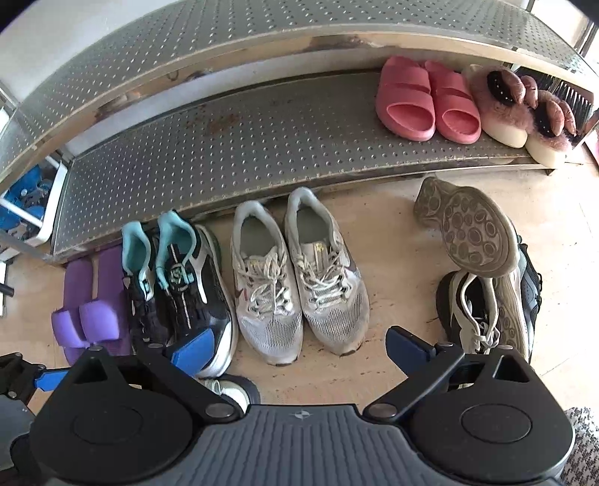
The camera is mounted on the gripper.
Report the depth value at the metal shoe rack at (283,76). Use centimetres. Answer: 51.9 cm
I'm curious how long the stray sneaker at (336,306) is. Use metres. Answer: 0.233 m
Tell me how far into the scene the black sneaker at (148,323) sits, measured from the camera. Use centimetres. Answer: 36.7 cm
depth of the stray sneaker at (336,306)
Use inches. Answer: 15.0 in
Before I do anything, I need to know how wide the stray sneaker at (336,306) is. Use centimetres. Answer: 8.5 cm
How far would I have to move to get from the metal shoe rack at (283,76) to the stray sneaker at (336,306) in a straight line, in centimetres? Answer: 49.6 cm
